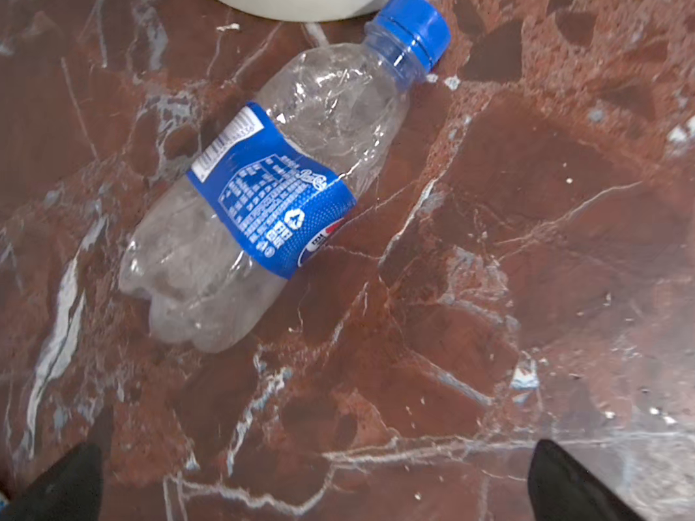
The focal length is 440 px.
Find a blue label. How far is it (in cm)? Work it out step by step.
Position in the image: (281, 199)
Opposite edges: (231, 233), (303, 154)
Span in pixels = √((303 − 231)² + (233 − 154)²) = 107 px
Physical span ≈ 3.8 cm
Distance = focal length × physical span / span in pixels = 440 × 3.8 / 107 = 15.6 cm
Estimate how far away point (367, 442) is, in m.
0.192
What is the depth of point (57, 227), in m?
0.235
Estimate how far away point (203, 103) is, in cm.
22.1
